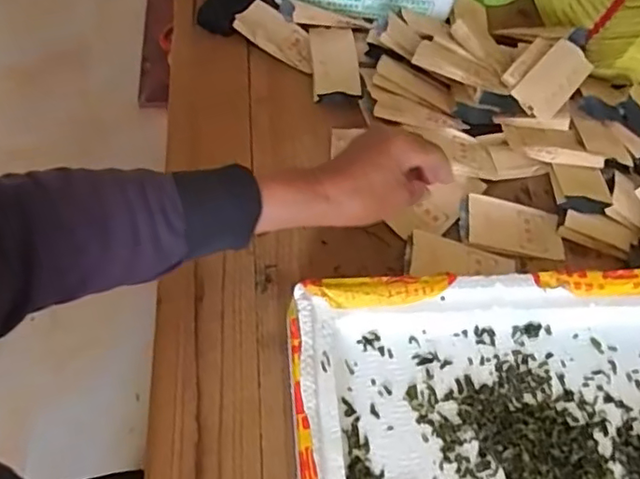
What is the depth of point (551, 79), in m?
0.651
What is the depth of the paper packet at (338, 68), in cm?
65.8
